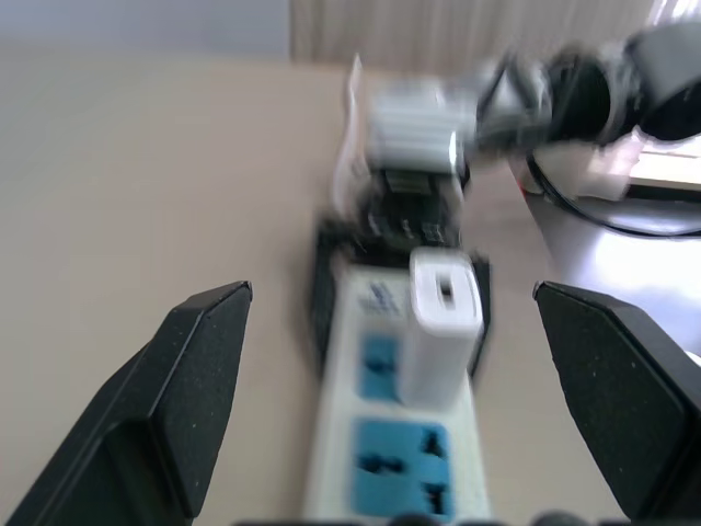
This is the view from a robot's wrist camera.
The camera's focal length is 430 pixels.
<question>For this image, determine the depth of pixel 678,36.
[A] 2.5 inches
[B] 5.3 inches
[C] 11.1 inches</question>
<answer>C</answer>
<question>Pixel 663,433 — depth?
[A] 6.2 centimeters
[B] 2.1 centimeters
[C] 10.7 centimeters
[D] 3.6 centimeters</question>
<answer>A</answer>
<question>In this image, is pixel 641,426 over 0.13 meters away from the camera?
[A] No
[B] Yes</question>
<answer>A</answer>
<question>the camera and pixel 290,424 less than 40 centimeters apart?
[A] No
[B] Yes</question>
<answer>B</answer>
